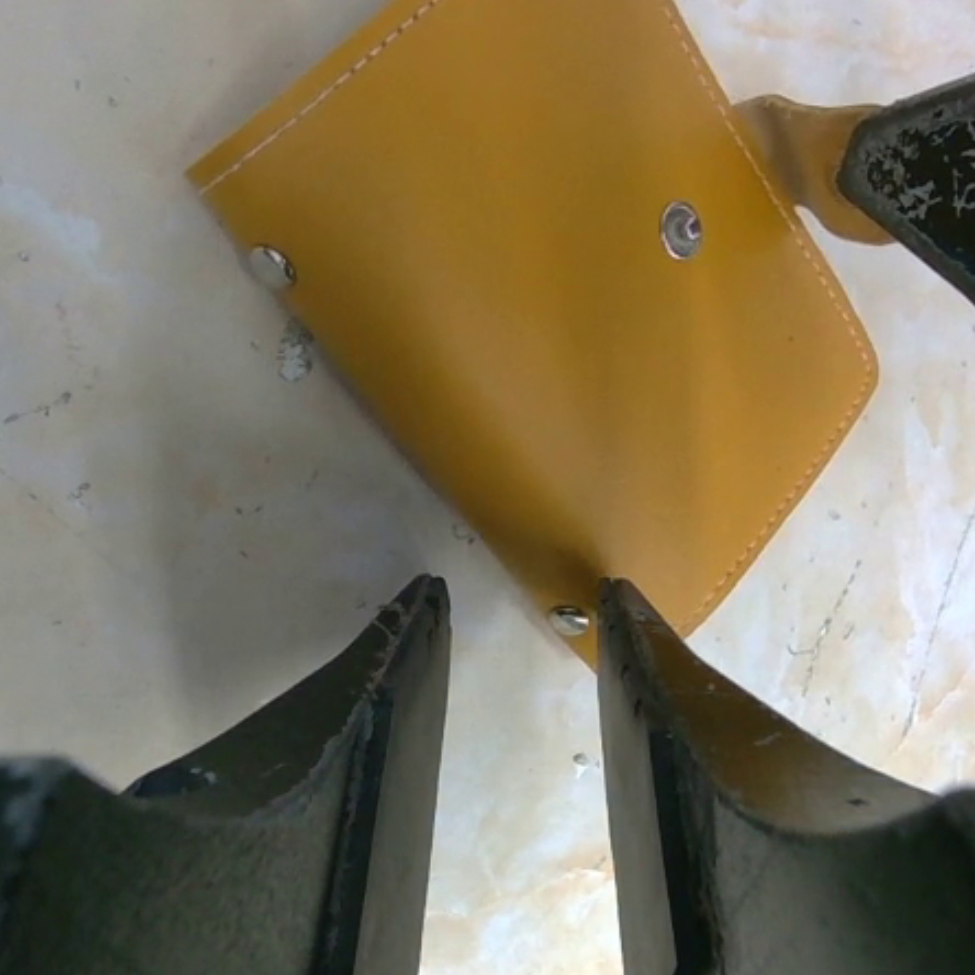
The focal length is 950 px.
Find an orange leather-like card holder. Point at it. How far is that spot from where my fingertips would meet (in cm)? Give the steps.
Where the fingertips would meet: pixel (516, 602), depth ≈ 14.9 cm
Orange leather-like card holder: pixel (567, 301), depth ≈ 14.4 cm
Ahead = object depth − fingertip depth = 14.4 − 14.9 = -0.5 cm
Right of the fingertips ≈ 0.8 cm
Down from the fingertips ≈ -4.6 cm
Straight-line distance = √(ahead² + right² + down²) = √((-0.5)² + 0.8² + (-4.6)²) = 4.7 cm
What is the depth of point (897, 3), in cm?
19.7
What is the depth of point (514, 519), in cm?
15.3
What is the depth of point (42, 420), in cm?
12.1
